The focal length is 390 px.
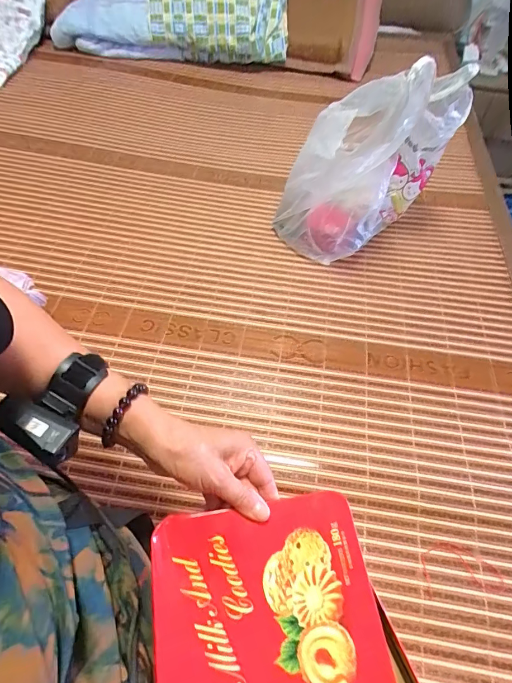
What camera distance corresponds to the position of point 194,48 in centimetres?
103.6

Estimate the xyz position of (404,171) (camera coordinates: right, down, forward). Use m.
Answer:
(0.259, -0.295, 0.686)

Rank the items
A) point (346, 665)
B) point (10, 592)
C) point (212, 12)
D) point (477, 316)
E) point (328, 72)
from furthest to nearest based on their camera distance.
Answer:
point (328, 72) → point (212, 12) → point (477, 316) → point (346, 665) → point (10, 592)

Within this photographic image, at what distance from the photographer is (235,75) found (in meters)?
1.069

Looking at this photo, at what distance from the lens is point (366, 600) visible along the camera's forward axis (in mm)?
329

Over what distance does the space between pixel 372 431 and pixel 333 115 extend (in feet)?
1.572

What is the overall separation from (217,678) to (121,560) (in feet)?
0.375

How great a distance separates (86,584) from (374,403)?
0.396m

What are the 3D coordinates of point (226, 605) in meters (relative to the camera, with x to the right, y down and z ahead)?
(-0.024, 0.213, 0.318)

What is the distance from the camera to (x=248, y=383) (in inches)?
22.13

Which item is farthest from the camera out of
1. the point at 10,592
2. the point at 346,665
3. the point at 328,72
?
the point at 328,72

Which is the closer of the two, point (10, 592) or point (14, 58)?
point (10, 592)

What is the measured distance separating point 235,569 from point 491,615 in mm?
281

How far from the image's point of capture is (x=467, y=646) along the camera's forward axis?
1.287ft

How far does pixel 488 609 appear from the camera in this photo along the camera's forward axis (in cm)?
40.5

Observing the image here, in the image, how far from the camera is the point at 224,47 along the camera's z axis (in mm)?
1028

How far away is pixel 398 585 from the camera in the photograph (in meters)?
0.423

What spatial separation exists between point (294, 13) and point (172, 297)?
0.923m

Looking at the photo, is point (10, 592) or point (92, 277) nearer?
point (10, 592)

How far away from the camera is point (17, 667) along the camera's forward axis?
214 millimetres

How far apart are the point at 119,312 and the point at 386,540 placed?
0.488m

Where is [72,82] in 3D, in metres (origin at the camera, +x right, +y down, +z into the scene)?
(-0.503, -0.712, 1.083)
